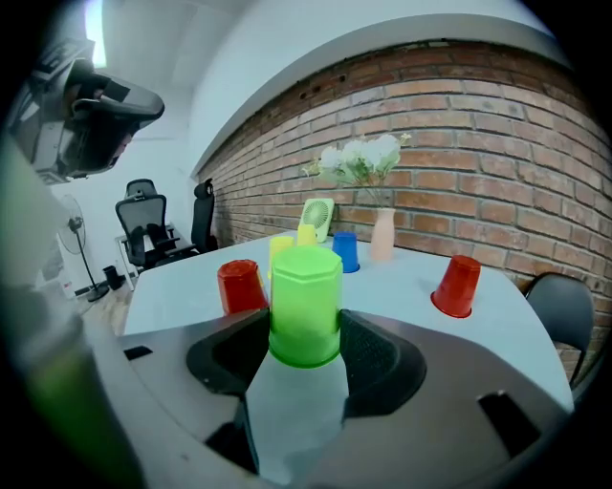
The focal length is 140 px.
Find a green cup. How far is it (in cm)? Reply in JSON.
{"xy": [304, 304], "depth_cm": 7.8}
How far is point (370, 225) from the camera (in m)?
0.446
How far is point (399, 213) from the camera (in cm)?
37.8
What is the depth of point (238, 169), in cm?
94.8
